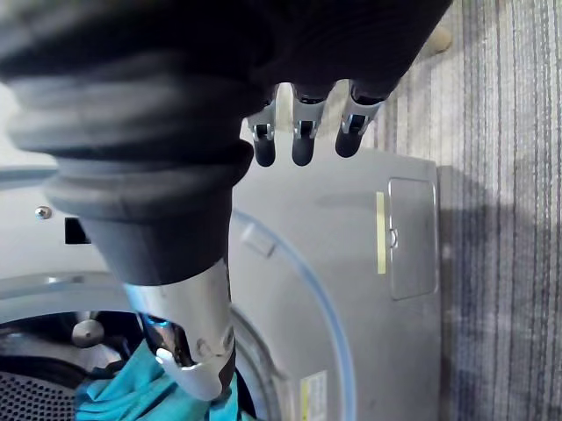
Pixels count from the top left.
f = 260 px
[request] Need depth of the point at (255, 388) from the camera. Give it in cm.
[reply] 23.0
[request] What distance is the point at (223, 327) from the camera at, in cm?
[reply] 7.4
[request] I want to know how far the point at (270, 326) is from the camera. Give it in cm.
[reply] 23.6
[request] Guess how far the point at (213, 392) is from the lens. Give it in cm.
[reply] 8.3
[request] Tell me how far into the scene the point at (247, 289) sits, measured from the camera. Give it in cm.
[reply] 22.5
[request] Give me the depth of the point at (386, 208). Give it in cm.
[reply] 32.9
